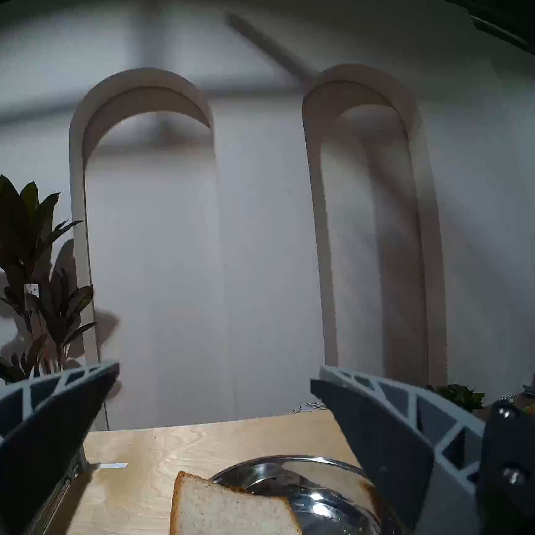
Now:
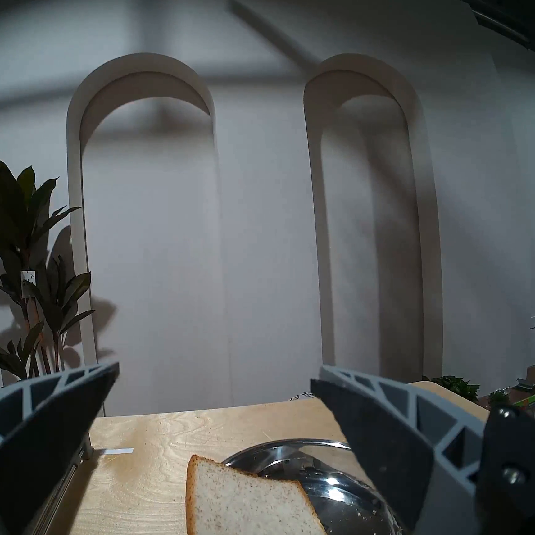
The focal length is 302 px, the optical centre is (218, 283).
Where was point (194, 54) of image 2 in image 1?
[193, 68]
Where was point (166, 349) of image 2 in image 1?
[168, 361]
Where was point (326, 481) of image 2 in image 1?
[312, 497]
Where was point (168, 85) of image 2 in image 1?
[169, 100]
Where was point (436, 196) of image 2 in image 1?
[437, 204]
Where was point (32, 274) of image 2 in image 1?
[35, 286]
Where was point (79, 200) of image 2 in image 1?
[82, 214]
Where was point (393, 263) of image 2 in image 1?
[396, 271]
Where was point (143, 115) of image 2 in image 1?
[145, 129]
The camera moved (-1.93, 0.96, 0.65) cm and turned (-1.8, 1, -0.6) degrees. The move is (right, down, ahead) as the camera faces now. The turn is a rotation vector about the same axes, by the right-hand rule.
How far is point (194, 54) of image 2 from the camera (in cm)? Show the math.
Same point in image 1: (193, 68)
Lens distortion: too large to triangulate
Estimated depth ≈ 152.6 cm
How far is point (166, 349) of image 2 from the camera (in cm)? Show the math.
Same point in image 1: (168, 361)
Lens distortion: small
Without the rotation = (168, 361) rotated by (1.8, -1, 0.6) degrees = (162, 351)
Parallax in x = 162 - 166 = -4 px, too small to triangulate
Estimated depth ≈ 177.5 cm
